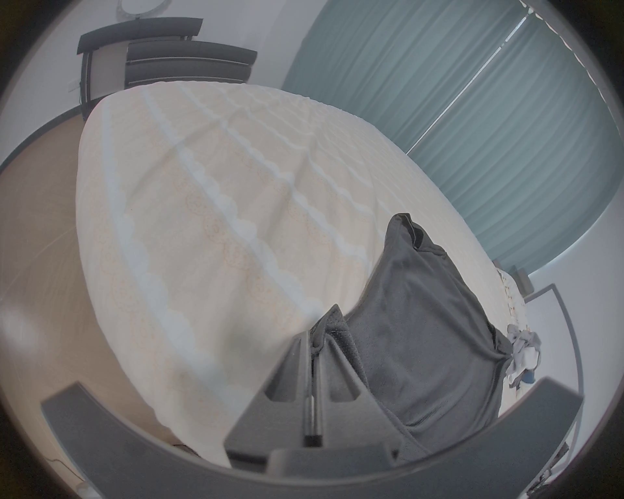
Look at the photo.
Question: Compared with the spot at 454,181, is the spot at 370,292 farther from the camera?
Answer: No

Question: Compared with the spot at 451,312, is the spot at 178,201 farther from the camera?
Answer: No

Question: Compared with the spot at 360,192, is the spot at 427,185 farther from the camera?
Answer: Yes

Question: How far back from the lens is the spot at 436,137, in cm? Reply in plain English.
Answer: Around 102 centimetres.

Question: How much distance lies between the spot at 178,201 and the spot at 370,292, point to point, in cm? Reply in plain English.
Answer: Best guess: 18 centimetres.

